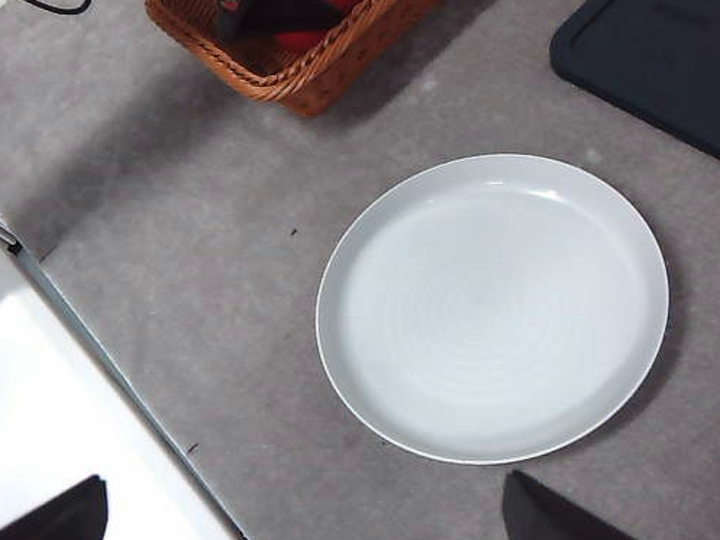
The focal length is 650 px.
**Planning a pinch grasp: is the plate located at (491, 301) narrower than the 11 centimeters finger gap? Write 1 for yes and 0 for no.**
0

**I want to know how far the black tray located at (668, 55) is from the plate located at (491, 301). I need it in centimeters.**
Around 18.3 centimeters.

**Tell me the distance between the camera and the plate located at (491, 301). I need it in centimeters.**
Around 36.8 centimeters.

